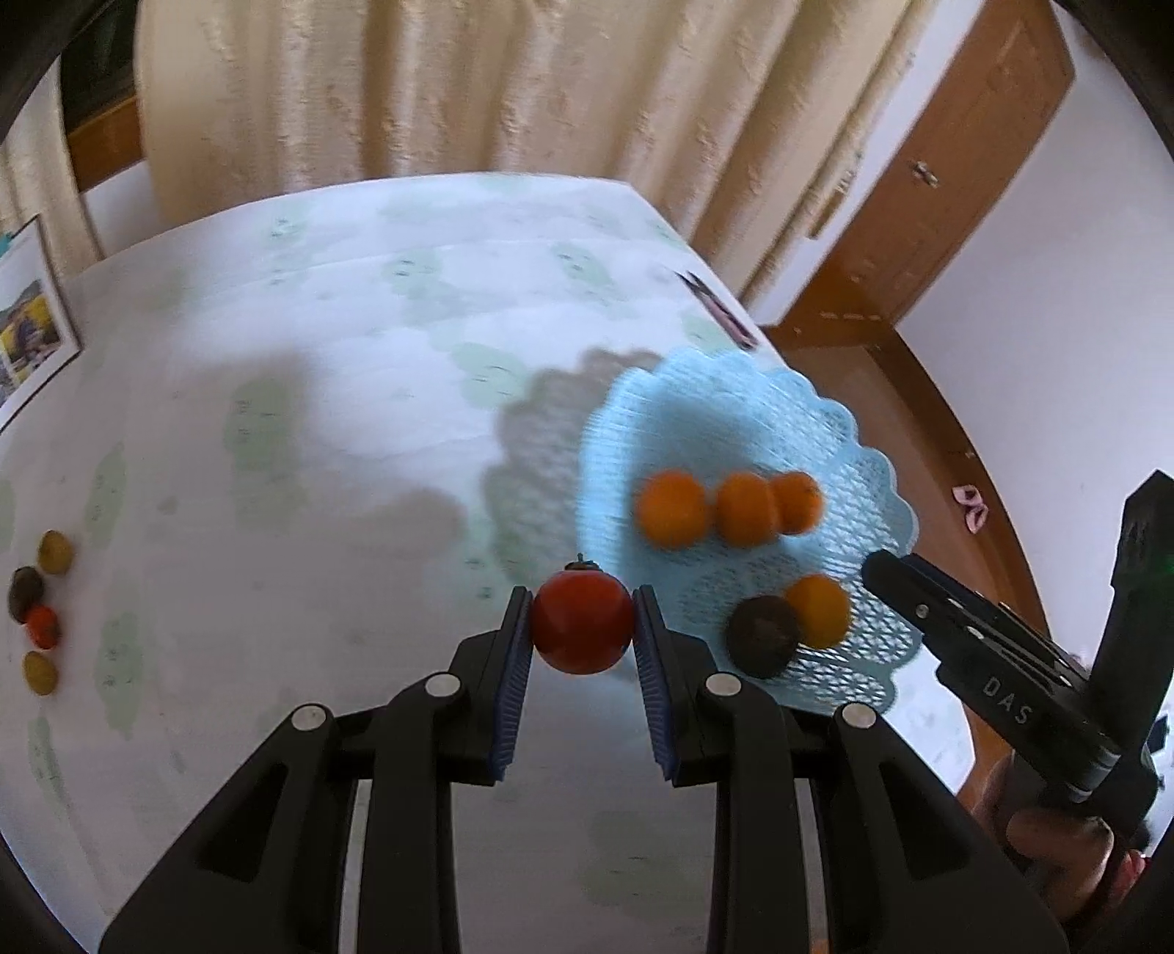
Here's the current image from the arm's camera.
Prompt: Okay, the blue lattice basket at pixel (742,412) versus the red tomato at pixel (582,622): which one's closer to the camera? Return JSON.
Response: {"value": "red tomato"}

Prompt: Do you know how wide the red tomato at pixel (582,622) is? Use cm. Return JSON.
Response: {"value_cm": 2.9}

